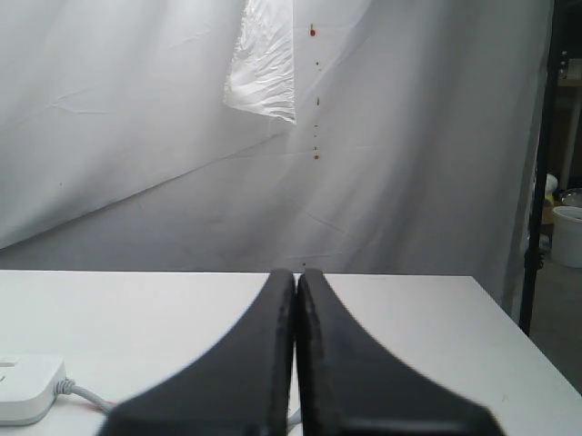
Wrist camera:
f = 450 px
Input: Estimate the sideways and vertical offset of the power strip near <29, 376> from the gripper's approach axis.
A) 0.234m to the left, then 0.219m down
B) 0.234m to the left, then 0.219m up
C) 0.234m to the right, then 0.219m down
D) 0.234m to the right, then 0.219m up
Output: A) 0.234m to the left, then 0.219m down
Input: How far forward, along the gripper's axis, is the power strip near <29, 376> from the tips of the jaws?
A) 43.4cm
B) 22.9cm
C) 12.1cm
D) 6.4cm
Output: B) 22.9cm
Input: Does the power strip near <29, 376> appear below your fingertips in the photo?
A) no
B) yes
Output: B) yes
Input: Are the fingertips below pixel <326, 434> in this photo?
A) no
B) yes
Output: A) no
